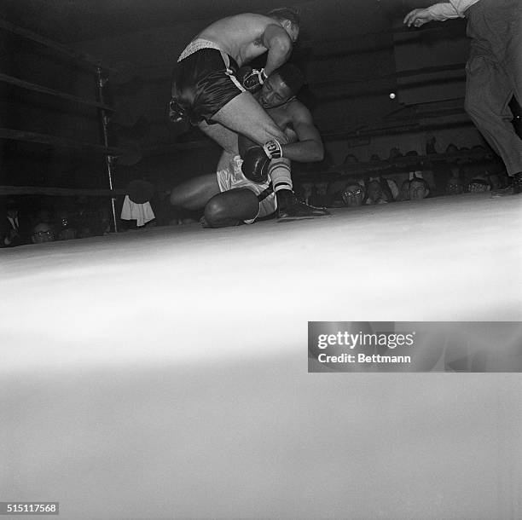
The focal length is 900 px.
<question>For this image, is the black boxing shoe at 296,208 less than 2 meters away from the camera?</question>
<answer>Nope</answer>
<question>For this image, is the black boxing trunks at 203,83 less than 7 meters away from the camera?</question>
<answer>Yep</answer>
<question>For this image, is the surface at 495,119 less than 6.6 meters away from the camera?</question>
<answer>Yep</answer>
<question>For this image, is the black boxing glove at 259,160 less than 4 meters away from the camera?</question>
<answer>Nope</answer>
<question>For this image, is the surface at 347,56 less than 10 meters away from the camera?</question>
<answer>Yep</answer>
